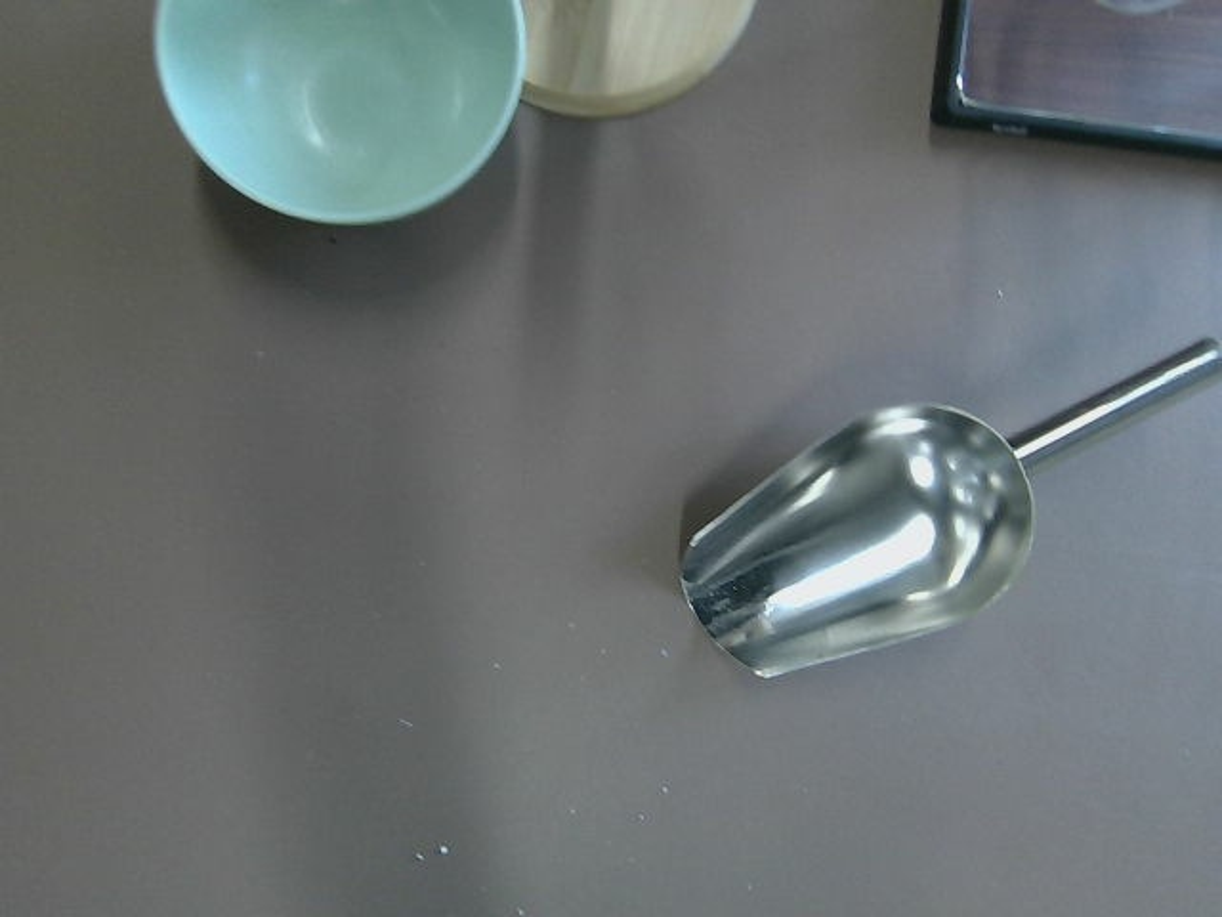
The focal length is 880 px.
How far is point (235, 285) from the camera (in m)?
0.38
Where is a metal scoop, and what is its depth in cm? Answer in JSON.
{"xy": [892, 530], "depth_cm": 38.4}
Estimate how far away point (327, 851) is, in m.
0.39
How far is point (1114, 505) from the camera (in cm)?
41.5
